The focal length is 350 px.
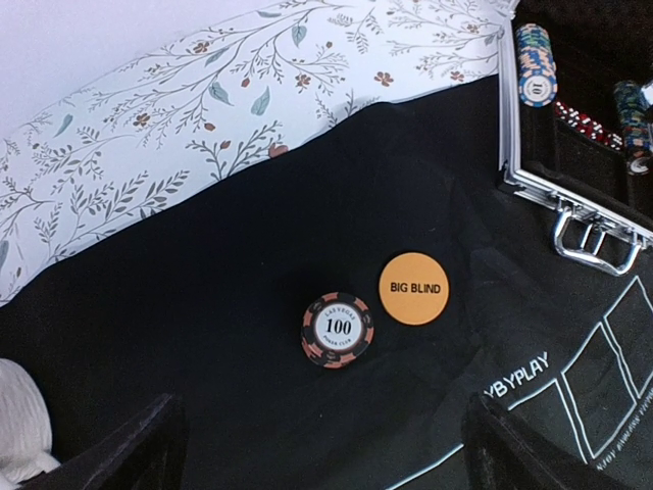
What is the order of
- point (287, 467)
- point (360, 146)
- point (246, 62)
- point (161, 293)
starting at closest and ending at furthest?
point (287, 467) < point (161, 293) < point (360, 146) < point (246, 62)

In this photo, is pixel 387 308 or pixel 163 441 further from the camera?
pixel 387 308

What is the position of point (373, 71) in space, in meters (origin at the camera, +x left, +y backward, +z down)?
(-0.044, -0.280, -0.149)

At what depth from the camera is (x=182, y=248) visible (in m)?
0.228

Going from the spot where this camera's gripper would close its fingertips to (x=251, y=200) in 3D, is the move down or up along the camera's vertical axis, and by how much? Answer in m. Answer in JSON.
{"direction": "up", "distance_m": 0.080}

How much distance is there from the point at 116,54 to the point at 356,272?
302 mm

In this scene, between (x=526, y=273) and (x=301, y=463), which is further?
(x=526, y=273)

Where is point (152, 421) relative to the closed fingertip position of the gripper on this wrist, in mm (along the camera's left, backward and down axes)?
(45, 19, -5)

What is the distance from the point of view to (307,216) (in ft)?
0.781

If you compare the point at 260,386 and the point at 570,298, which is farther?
the point at 570,298

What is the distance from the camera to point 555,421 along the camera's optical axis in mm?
201

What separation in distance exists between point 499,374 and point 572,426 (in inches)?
3.56

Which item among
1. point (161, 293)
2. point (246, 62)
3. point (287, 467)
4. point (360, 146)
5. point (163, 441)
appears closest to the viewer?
point (163, 441)

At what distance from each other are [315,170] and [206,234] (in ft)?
0.294

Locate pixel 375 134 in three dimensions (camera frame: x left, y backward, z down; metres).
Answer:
(-0.040, -0.255, -0.081)

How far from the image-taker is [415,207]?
0.243m

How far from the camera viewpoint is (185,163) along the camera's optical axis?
0.813 ft

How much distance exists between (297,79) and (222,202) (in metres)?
0.126

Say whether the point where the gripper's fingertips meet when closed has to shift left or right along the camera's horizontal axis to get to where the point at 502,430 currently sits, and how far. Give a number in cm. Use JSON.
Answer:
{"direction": "right", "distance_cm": 4.4}

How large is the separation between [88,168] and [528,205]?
367 mm

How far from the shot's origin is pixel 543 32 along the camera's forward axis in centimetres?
26.2

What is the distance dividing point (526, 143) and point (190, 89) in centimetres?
28.4

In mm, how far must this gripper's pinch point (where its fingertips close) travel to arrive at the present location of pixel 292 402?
124

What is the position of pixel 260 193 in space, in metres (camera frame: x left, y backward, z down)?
(0.045, -0.241, -0.033)

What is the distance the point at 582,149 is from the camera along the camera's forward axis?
265mm

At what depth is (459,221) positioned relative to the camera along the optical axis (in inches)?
9.51

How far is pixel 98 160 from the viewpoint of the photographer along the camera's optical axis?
247 millimetres
